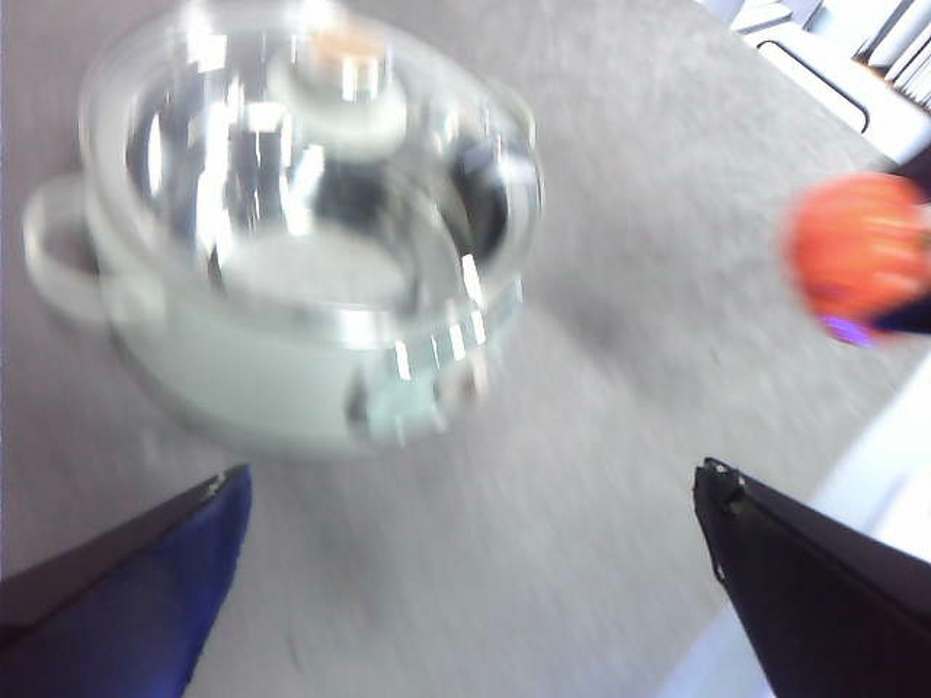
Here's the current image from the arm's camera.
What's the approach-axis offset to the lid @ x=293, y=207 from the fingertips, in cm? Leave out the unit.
37.6
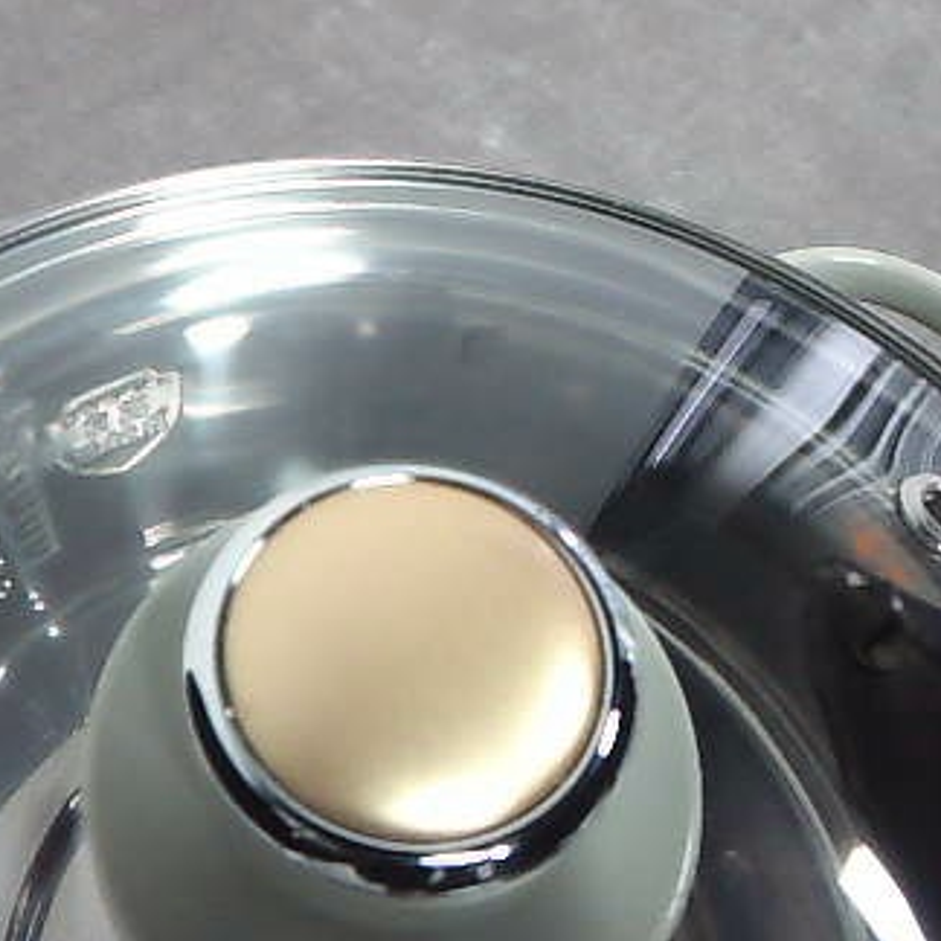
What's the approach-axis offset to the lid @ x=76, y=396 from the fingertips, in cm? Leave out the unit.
10.0
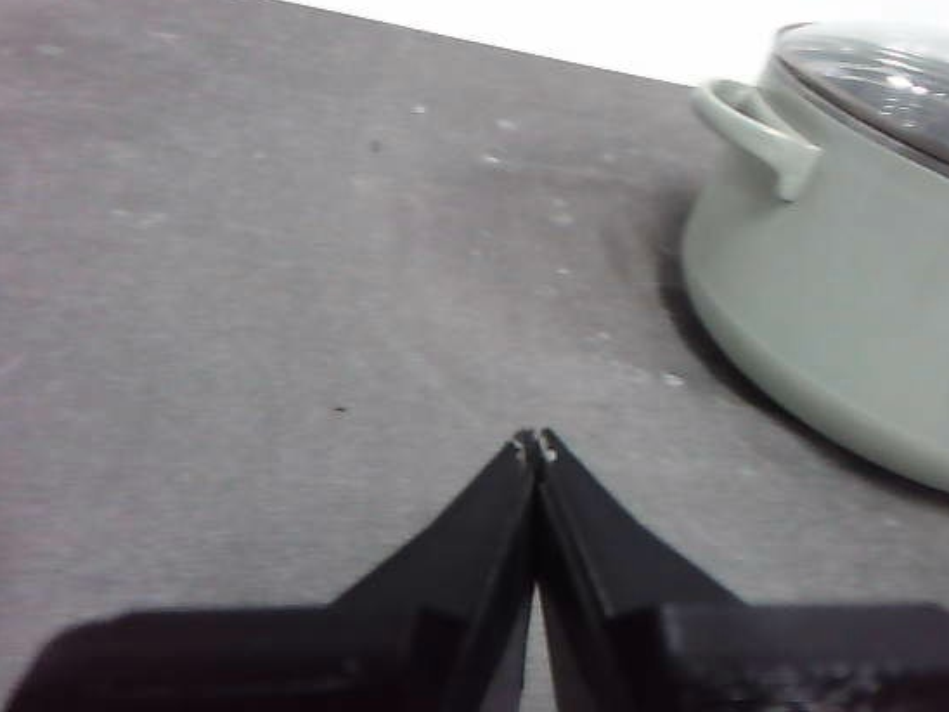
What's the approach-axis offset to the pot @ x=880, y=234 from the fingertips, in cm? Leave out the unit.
17.5
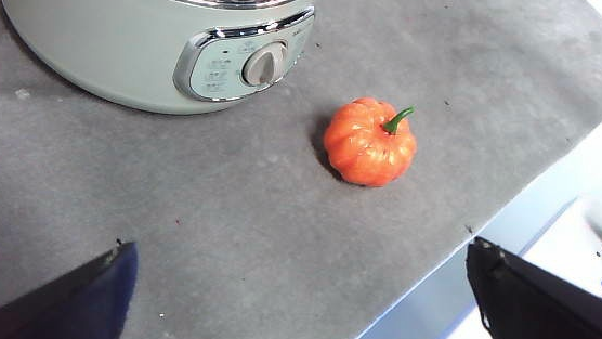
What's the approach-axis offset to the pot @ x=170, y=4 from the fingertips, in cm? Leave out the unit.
20.5
